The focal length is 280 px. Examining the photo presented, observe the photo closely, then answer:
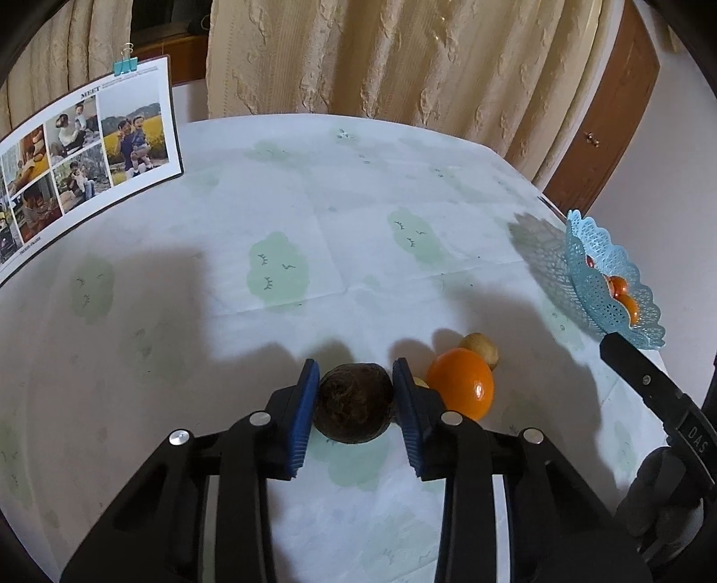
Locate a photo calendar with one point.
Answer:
[85, 148]

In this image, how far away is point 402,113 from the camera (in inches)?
22.67

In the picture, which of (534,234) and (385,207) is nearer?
(385,207)

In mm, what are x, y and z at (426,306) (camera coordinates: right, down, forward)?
(49, 8, 187)

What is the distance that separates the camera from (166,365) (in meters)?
0.124

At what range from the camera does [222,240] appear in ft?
0.615

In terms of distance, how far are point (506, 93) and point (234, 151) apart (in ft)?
2.667

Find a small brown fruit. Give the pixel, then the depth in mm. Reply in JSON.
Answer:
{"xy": [481, 347], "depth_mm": 149}

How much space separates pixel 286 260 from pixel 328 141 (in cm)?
22.7

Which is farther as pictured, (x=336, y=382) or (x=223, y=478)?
(x=336, y=382)

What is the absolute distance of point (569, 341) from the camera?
198 millimetres

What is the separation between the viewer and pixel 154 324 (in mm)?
136

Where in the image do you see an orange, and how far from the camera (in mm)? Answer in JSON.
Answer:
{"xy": [462, 383], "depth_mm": 124}

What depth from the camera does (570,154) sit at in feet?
3.372

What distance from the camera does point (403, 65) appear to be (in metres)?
0.487

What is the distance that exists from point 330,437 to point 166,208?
0.755 ft

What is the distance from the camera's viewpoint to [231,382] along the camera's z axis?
13.0 centimetres

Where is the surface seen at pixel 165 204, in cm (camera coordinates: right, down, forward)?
(-17.7, -8.4, 20.0)

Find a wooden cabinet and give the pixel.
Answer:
[605, 112]

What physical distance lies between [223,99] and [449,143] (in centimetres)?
46.4

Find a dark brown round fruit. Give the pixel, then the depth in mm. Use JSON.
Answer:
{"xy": [354, 402], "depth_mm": 106}

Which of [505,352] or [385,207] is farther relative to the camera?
[385,207]
